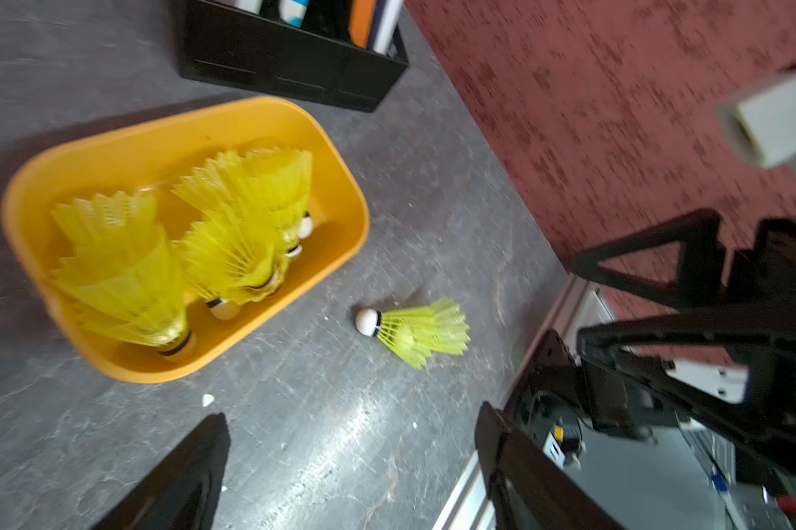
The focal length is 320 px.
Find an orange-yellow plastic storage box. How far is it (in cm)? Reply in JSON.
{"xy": [137, 158], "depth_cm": 24.9}
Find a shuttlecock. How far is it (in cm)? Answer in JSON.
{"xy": [418, 331], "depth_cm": 34.1}
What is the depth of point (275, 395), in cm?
28.7
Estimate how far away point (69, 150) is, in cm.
20.7
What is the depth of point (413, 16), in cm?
66.9
